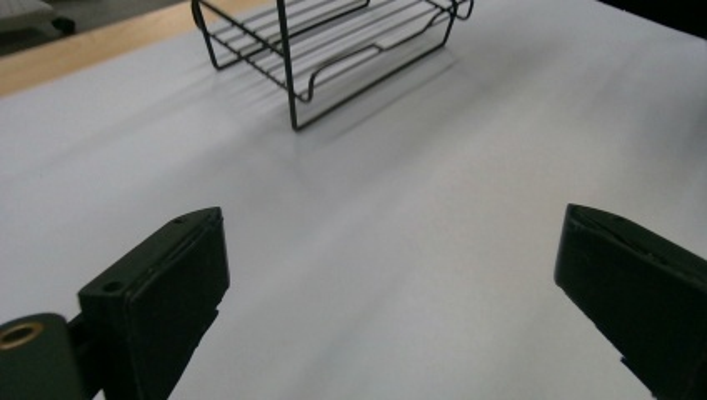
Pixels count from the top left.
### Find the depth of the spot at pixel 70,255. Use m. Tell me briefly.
0.205 metres from the camera.

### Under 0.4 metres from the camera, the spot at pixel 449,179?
Yes.

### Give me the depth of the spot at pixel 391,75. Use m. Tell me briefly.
Roughly 0.328 metres from the viewpoint.

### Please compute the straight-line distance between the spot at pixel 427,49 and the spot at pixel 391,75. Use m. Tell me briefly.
approx 0.064 metres

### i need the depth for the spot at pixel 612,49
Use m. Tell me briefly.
Somewhere near 0.387 metres.

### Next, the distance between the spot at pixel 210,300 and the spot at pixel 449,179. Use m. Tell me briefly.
About 0.206 metres apart.

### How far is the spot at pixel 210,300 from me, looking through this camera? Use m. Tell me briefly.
0.082 metres, roughly.

